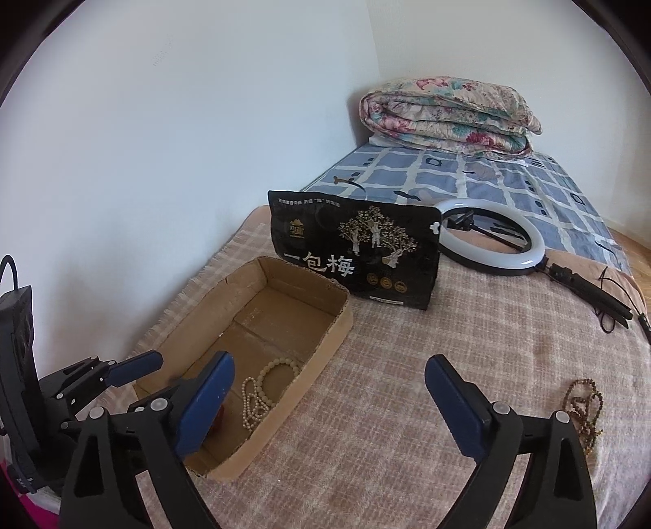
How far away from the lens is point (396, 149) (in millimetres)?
896

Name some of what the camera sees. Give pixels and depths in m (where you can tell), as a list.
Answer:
- black snack bag (353, 248): 0.321 m
- open cardboard box (325, 349): 0.262 m
- folded floral quilt (447, 114): 0.723 m
- brown bead necklace (582, 407)
- pale bead bracelet (280, 368)
- ring light (492, 243)

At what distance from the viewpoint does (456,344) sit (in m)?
0.277

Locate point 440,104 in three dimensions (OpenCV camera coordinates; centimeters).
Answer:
(43.1, -67.8, 70.3)

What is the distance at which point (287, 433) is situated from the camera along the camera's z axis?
23.6 centimetres

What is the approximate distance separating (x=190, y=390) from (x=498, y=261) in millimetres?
411

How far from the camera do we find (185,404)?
0.069m

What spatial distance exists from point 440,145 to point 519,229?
603mm

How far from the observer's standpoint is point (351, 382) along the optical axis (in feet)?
0.889

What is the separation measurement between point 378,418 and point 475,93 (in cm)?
103.0

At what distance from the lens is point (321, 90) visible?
0.671 metres

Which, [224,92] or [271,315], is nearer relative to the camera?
[271,315]

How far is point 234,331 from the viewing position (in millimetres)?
342

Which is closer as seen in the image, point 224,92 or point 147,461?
point 147,461

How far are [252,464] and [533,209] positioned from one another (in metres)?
0.806

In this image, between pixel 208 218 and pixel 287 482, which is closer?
pixel 287 482

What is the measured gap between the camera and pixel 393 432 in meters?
0.220

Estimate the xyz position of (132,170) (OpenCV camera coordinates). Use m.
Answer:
(-0.325, -0.188, 0.292)
